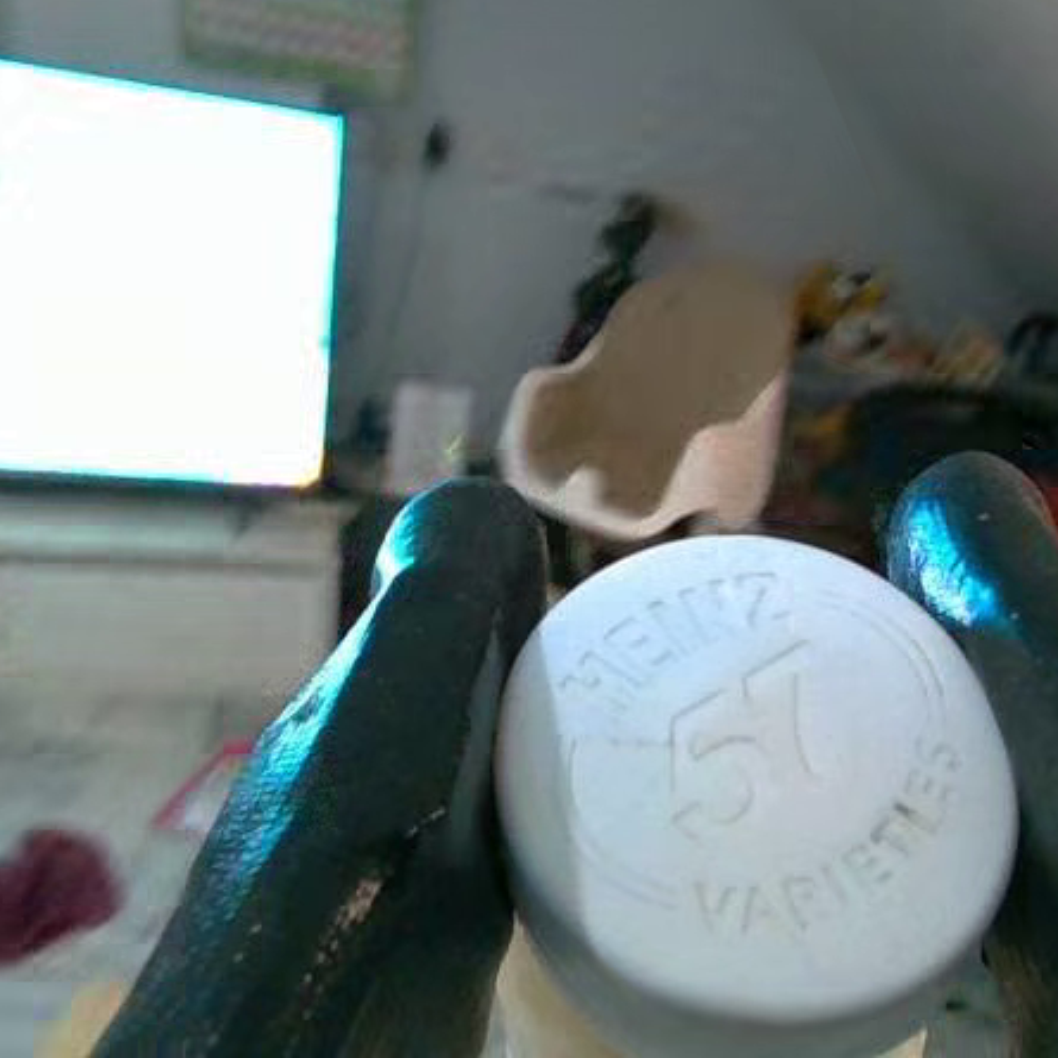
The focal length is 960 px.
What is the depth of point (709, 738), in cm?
6.7
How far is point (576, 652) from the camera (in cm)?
7.3
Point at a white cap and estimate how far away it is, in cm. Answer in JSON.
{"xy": [761, 807], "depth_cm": 6.5}
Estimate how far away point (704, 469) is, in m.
1.21
